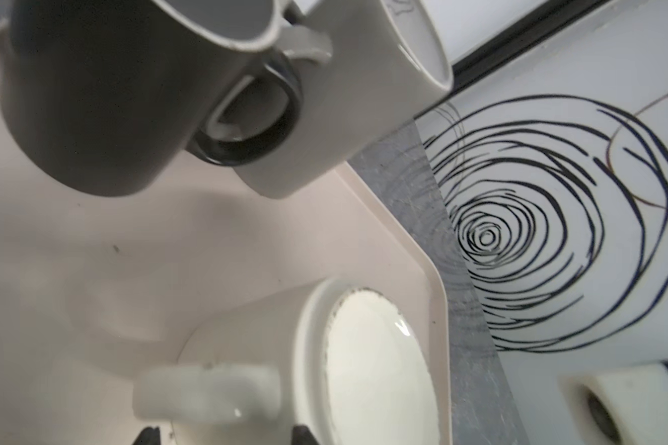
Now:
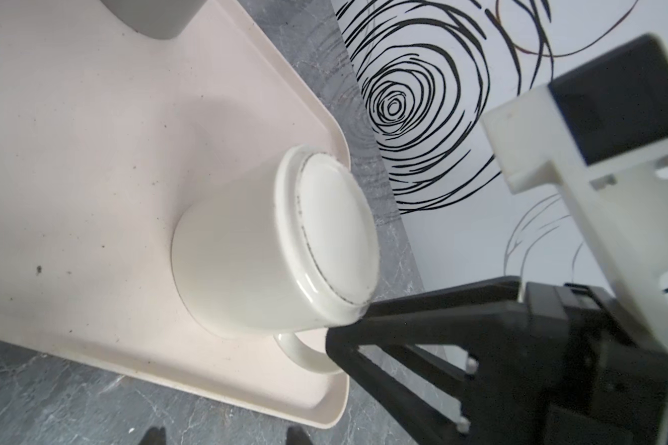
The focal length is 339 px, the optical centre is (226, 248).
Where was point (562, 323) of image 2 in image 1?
out of view
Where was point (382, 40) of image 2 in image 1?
[473, 173]
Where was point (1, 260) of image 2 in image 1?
[146, 429]
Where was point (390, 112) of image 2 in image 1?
[482, 242]
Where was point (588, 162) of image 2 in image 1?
moved
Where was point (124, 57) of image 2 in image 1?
[251, 221]
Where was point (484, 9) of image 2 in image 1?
[591, 157]
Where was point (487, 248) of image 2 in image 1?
hidden
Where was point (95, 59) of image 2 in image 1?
[230, 227]
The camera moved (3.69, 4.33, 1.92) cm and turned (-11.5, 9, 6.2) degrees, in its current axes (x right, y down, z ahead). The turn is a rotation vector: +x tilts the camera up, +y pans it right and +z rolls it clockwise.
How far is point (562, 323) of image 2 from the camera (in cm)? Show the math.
Same point in image 1: out of view, so can't triangulate
Estimated depth: about 10.8 cm
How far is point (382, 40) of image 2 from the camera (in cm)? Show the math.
Same point in image 1: (473, 173)
Lens distortion: small, but non-square pixels can throw off triangulation
Estimated depth: about 48.4 cm
